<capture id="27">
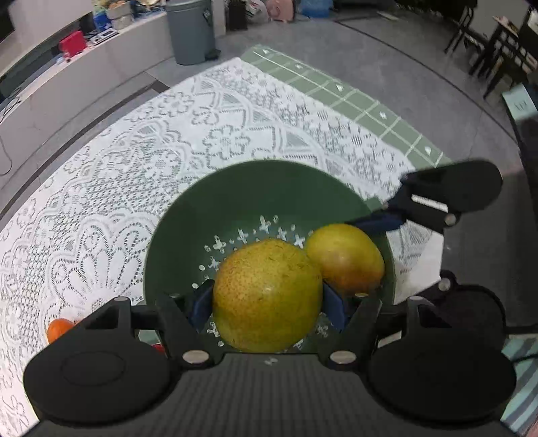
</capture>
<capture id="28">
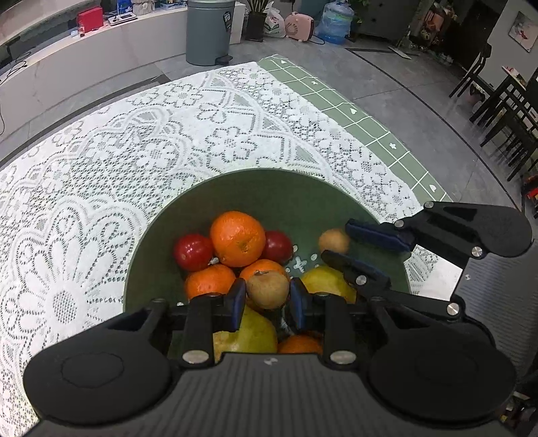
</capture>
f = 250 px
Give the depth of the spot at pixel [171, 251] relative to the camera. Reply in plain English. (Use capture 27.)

The camera sees the spot at pixel [171, 251] at a depth of 20.3 centimeters.

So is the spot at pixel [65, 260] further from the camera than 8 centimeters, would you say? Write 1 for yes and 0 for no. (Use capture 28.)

1

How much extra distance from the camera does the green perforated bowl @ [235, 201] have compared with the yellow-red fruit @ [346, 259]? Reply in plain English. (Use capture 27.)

Along the optical axis, the green perforated bowl @ [235, 201] lies beyond the yellow-red fruit @ [346, 259] by 8.0 centimeters.

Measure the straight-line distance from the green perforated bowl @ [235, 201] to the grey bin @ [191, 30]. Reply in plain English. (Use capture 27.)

The distance of the green perforated bowl @ [235, 201] from the grey bin @ [191, 30] is about 126.3 centimeters.

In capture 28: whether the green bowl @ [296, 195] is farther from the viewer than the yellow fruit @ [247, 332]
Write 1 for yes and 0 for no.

1

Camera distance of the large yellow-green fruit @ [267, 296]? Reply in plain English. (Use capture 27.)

Seen from the camera, the large yellow-green fruit @ [267, 296] lies at a depth of 11.8 centimeters.

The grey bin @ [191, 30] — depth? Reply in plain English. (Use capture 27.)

The grey bin @ [191, 30] appears at a camera distance of 95.3 centimeters.

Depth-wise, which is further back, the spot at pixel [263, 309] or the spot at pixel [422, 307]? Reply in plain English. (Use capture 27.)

Of the spot at pixel [263, 309] and the spot at pixel [422, 307], the more remote from the camera is the spot at pixel [263, 309].

